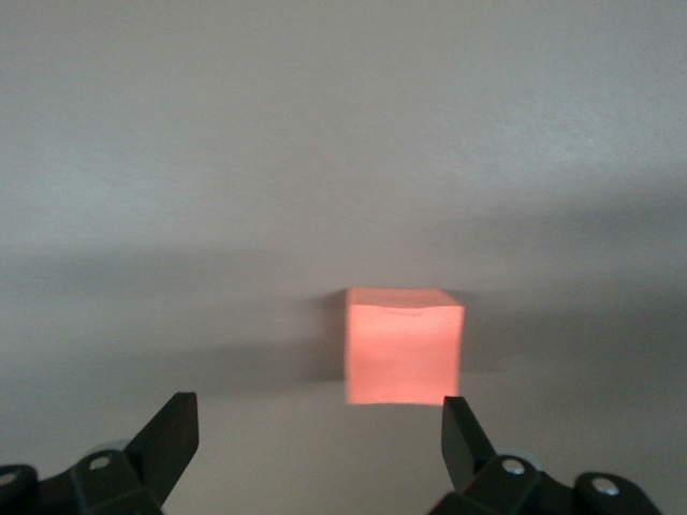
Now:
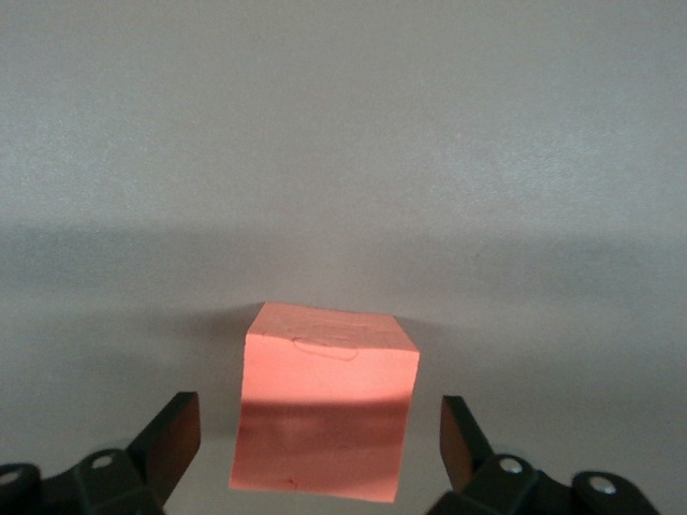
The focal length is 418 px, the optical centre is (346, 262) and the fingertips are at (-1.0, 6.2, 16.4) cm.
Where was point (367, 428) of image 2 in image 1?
[433, 364]
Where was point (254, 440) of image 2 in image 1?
[362, 373]
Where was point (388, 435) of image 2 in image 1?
[446, 369]
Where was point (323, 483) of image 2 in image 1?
[409, 396]
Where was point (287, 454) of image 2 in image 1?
[383, 381]
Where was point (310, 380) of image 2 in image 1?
[394, 330]
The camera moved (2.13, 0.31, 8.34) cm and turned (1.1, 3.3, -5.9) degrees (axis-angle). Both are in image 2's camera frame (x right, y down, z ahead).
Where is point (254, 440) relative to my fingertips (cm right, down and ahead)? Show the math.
Same point in image 1: (362, 373)
Lens distortion: small
Corrected for the turn = (362, 373) rotated by (-1.1, -3.3, 5.9) degrees = (326, 381)
Shift in x = 326 - 254 = 72 px
Pixels from centre = 326 - 346 = -20 px
Depth = (focal length × move right - pixels from centre × move ahead) / shift = (418 × 2.13 - (-20) × 8.34) / 72 = (890.34 - (-166.8)) / 72 = 1057.14 / 72 = 14.7 cm
Right of the camera = (x - centre x) × depth / focal length = (254 - 346) × 14.7 / 418 = -3.2 cm
Down from the camera = (y - centre y) × depth / focal length = (440 - 262) × 14.7 / 418 = 6.3 cm
Offset = (right, down, depth) - fingertips = (-3.2, 6.3, 14.7) - (-1.0, 6.2, 16.4) = (-2.2, 0.1, -1.7) cm
Between the fingers? maybe
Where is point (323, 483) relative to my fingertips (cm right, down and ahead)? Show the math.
Same point in image 1: (409, 396)
Lens distortion: small
Corrected for the turn = (409, 396) rotated by (-1.1, -3.3, 5.9) degrees = (370, 409)
Shift in y = 409 - 483 = -74 px
Pixels from centre = 409 - 262 = 147 px
Depth = (focal length × move down - pixels from centre × move ahead) / shift = (418 × 0.31 - 147 × 8.34) / (-74) = (129.58 - 1225.98) / (-74) = -1096.4 / (-74) = 14.8 cm
Right of the camera = (x - centre x) × depth / focal length = (323 - 346) × 14.8 / 418 = -0.8 cm
Down from the camera = (y - centre y) × depth / focal length = (483 - 262) × 14.8 / 418 = 7.8 cm
Offset = (right, down, depth) - fingertips = (-0.8, 7.8, 14.8) - (-1.0, 6.2, 16.4) = (0.2, 1.6, -1.6) cm
Between the fingers? maybe
